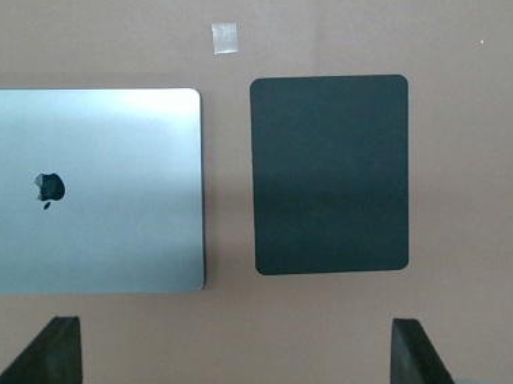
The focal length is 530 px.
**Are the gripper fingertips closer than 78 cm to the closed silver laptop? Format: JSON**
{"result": true}

